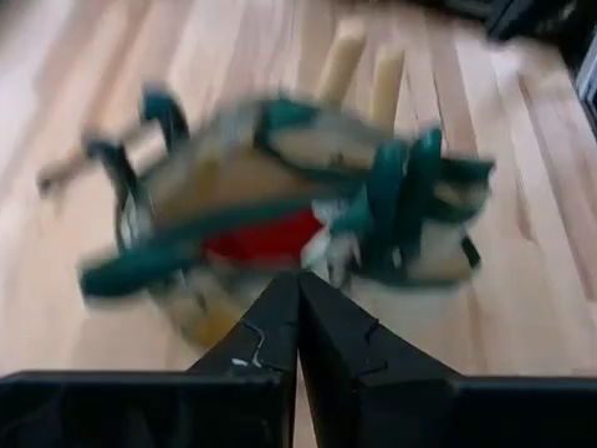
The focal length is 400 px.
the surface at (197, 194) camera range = 18.9 cm
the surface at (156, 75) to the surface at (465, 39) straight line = 45.1 cm
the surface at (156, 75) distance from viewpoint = 40.6 cm
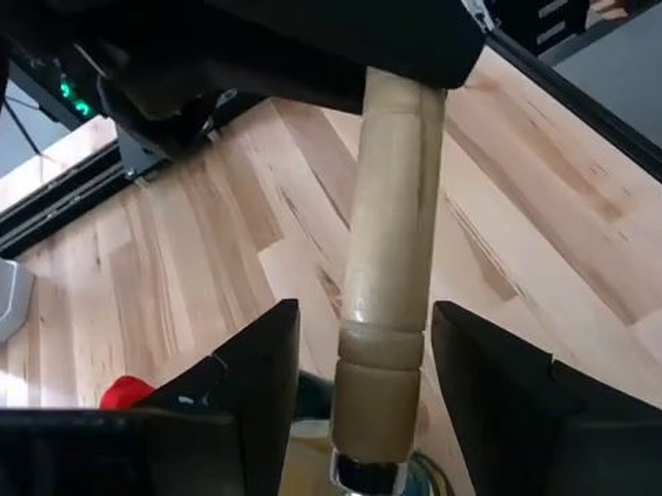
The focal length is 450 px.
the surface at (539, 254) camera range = 34.8 cm
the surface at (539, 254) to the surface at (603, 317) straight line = 6.4 cm
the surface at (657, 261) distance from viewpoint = 31.7 cm
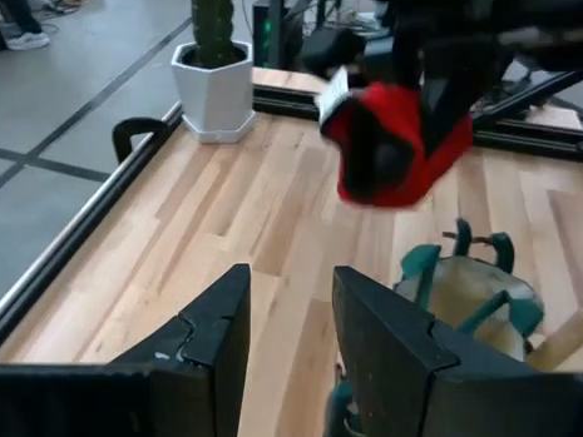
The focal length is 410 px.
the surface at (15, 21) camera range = 290.1 cm
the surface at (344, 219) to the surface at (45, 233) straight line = 152.0 cm
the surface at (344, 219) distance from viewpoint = 60.1 cm
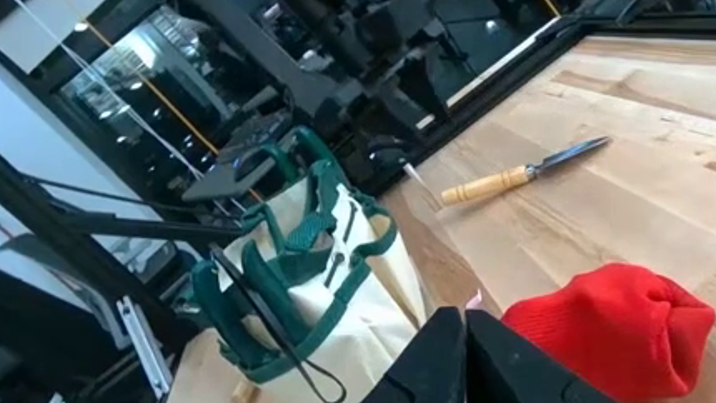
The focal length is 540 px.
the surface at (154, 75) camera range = 370.1 cm
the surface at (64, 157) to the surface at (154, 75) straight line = 76.0 cm
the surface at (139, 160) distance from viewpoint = 379.3 cm
